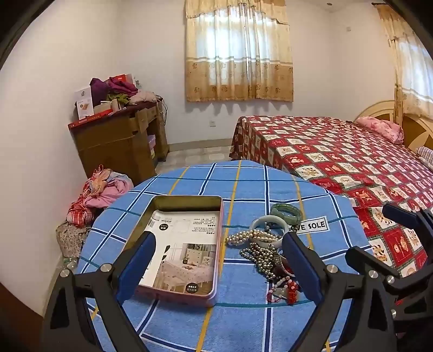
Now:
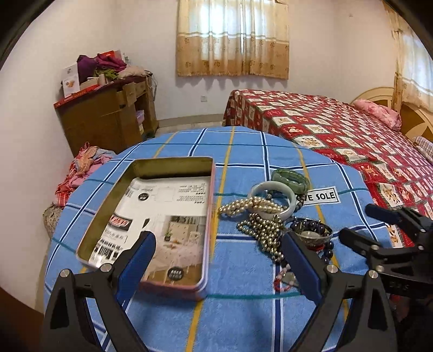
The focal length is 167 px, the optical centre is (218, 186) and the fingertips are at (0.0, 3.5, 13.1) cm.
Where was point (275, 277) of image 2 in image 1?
[268, 291]
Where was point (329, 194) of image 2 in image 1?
[320, 223]
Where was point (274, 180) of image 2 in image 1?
[272, 214]
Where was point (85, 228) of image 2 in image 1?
[117, 253]
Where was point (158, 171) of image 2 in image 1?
[176, 206]
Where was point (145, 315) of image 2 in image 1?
[167, 318]
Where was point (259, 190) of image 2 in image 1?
[259, 223]
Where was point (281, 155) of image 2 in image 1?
[280, 189]
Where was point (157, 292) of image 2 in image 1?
[176, 300]
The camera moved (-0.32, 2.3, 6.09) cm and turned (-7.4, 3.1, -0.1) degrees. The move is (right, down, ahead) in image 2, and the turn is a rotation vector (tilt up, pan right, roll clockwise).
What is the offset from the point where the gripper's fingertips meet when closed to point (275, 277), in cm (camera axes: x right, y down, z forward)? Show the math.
Match in image 1: (268, 291)
Lens distortion: too large to triangulate
Depth by eye ≈ 15.7 cm
Right of the camera ≈ 6.3 cm
Down from the camera ≈ 10.1 cm
Offset = (right, down, depth) - fingertips = (6.3, 10.1, 15.7) - (0.0, 3.5, 13.1) = (6.3, 6.6, 2.6) cm
If I closed now, would that point be between the fingertips? no
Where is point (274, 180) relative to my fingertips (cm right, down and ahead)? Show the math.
Match in image 1: (272, 214)
Lens distortion: small
Without the rotation = (272, 214) rotated by (7.4, -3.1, 0.1) degrees = (262, 192)
Disparity in x = 262 - 274 = -12 px
Pixels from centre = 262 - 218 = 44 px
Depth = (focal length * move right - pixels from centre * move ahead) / disparity = (167 * (-0.32) - 44 * 6.09) / (-12) = (-53.44 - 267.96) / (-12) = -321.4 / (-12) = 26.8 cm
Right of the camera ≈ 9.4 cm
Down from the camera ≈ -1.0 cm
Offset = (right, down, depth) - fingertips = (9.4, -1.0, 26.8) - (0.0, 3.5, 13.1) = (9.4, -4.5, 13.7) cm
If I closed now, would that point be between the fingertips? no
